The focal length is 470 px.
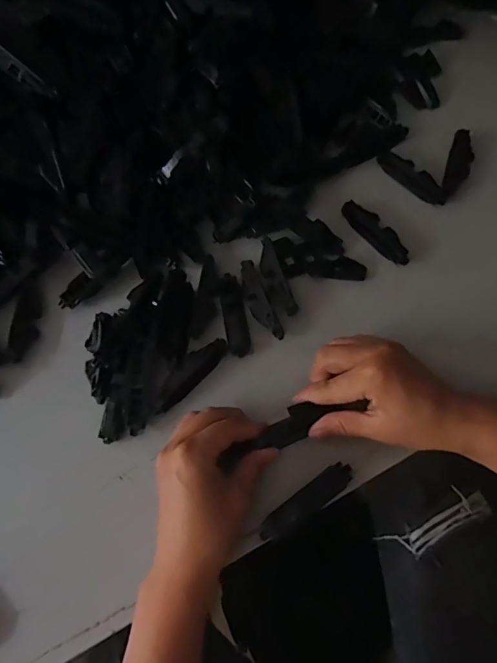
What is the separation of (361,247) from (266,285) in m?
0.098

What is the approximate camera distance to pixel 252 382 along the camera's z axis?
395mm

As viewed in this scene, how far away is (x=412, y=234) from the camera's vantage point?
437mm

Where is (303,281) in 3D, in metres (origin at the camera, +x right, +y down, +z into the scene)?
(0.050, -0.046, 0.430)

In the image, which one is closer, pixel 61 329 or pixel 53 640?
pixel 53 640

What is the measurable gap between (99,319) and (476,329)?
1.073 ft

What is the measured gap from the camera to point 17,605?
0.345 m

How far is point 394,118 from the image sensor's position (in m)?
0.492

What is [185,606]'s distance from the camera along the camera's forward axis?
0.292 meters

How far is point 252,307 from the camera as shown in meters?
0.417

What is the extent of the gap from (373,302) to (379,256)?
1.82 inches

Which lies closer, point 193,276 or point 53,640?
point 53,640

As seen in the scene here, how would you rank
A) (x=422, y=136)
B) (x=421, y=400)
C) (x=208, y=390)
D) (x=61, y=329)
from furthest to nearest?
(x=422, y=136) → (x=61, y=329) → (x=208, y=390) → (x=421, y=400)

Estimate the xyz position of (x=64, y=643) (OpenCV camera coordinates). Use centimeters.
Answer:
(-13.1, 22.2, 33.6)

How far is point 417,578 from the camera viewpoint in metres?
0.439

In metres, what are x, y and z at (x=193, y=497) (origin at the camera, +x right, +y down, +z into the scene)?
(-0.036, 0.107, 0.306)

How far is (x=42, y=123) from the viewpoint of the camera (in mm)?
424

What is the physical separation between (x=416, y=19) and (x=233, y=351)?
0.455 m

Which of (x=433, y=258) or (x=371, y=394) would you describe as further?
(x=433, y=258)

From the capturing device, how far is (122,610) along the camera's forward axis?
0.342 m

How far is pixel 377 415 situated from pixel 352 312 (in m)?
0.111

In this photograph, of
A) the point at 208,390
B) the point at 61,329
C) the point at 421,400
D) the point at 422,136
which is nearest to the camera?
the point at 421,400

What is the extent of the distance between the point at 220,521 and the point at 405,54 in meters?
0.531
